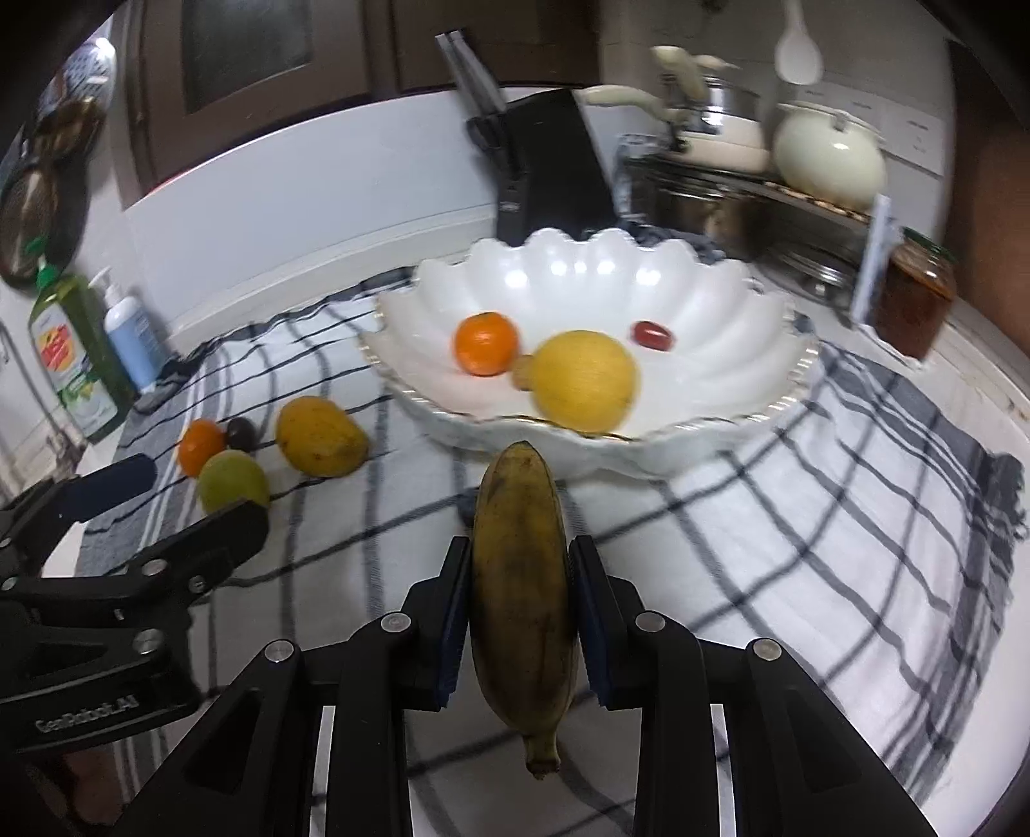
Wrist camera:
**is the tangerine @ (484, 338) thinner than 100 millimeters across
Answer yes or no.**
Yes

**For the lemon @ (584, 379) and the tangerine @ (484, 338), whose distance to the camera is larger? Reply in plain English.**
The tangerine, it's more distant.

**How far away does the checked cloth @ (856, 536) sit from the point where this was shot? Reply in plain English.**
Depth: 163 millimeters.

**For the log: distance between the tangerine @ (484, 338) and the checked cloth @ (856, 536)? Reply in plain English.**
Around 265 millimeters.

